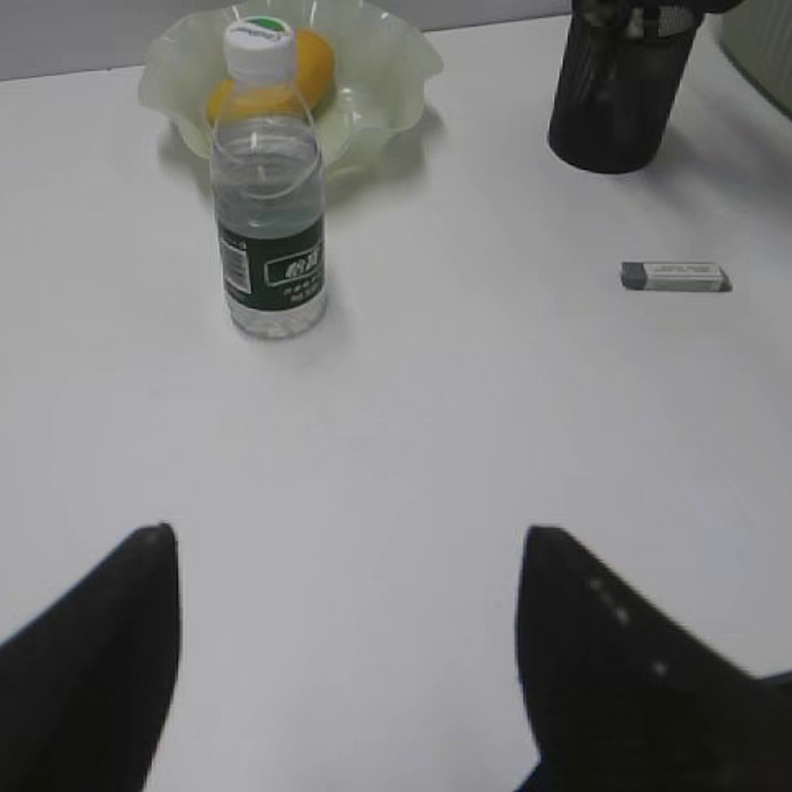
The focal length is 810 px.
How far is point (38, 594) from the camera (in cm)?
37.2
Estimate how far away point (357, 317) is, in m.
0.487
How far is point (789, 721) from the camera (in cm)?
7.1
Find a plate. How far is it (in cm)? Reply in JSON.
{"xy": [400, 65], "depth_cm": 59.6}
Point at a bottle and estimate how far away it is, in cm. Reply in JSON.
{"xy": [269, 198], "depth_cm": 40.3}
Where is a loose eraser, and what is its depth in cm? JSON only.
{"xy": [675, 276], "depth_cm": 49.1}
